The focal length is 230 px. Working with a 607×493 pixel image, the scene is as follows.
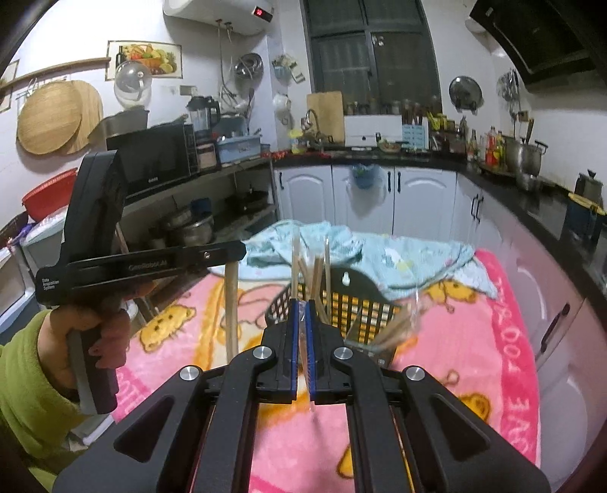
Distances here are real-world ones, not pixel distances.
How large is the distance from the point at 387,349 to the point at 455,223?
52.29 inches

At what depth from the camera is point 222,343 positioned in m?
0.398

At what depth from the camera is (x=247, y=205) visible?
1491 millimetres

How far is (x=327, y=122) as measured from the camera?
5.807ft

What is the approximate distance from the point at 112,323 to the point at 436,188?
1.533 meters

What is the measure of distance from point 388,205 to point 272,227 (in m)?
0.923

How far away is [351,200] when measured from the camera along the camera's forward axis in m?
1.497

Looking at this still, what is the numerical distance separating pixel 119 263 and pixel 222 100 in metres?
1.835

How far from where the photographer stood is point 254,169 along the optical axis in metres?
1.637

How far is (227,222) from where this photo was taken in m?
1.421

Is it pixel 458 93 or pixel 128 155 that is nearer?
pixel 128 155

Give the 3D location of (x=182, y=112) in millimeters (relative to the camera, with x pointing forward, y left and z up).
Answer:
(1185, 775, 894)

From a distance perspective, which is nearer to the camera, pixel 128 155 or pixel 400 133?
pixel 128 155

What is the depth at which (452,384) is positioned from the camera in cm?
25.4

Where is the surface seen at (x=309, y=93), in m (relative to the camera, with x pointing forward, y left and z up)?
(1.731, -0.074, 1.374)

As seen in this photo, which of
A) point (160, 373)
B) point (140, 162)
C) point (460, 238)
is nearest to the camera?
point (160, 373)

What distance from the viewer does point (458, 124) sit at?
1.339 m

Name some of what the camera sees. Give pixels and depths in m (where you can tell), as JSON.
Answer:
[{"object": "thin clear plastic sleeve", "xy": [303, 341]}, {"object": "chopsticks", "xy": [231, 307], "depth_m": 0.187}]
